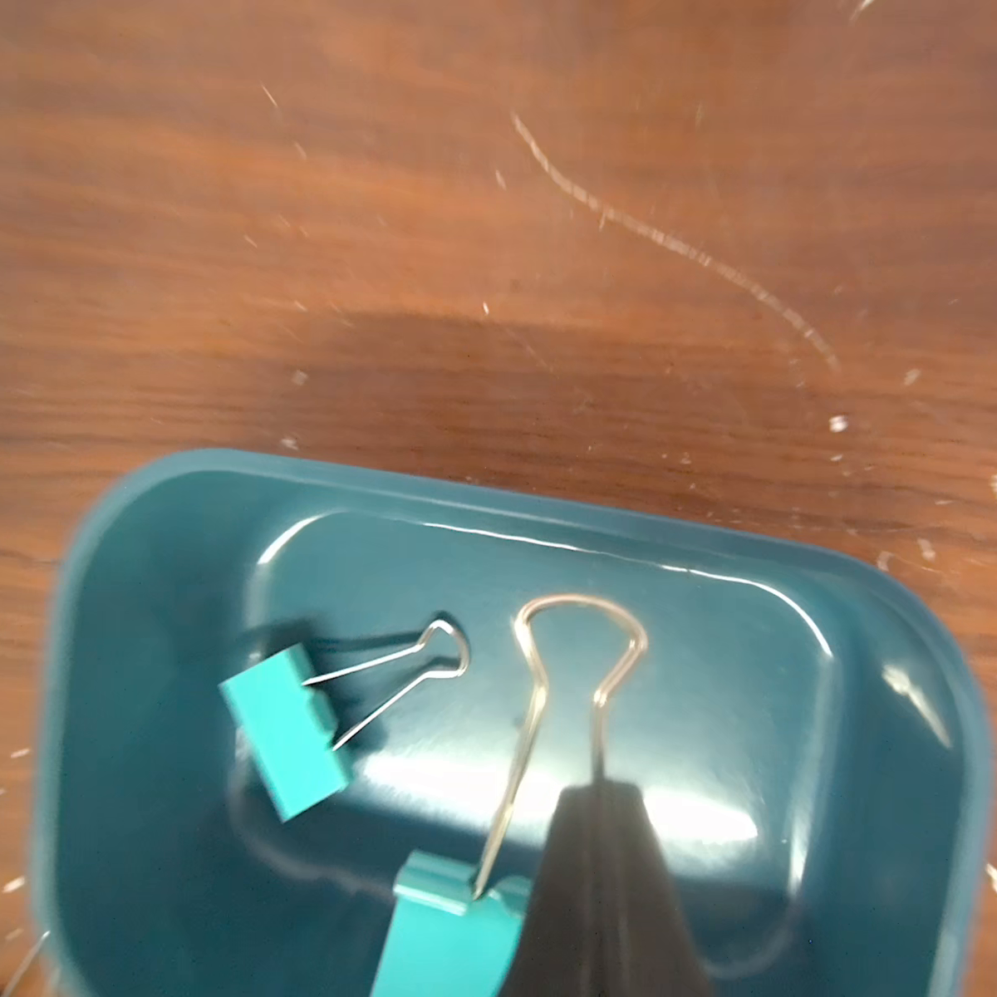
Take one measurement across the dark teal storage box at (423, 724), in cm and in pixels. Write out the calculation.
Real size ≈ 25.3 cm
Edge pixels: (44, 724), (987, 724)
Size in pixels = 987 − 44 = 943 px
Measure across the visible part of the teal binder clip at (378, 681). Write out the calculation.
Real size ≈ 8.7 cm
Edge pixels: (249, 754), (463, 635)
Size in pixels = √((463 − 249)² + (754 − 635)²) = 245 px
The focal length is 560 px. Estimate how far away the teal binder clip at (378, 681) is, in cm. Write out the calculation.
Distance from the camera = focal length × real size ÷ size in pixels = 560 × 8.7 ÷ 245 = 19.9 cm
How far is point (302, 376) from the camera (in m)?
0.217
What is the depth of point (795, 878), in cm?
19.7
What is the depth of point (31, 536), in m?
0.229
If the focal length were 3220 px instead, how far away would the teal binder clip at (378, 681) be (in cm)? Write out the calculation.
Distance from the camera = focal length × real size ÷ size in pixels = 3220 × 8.7 ÷ 245 = 114.3 cm
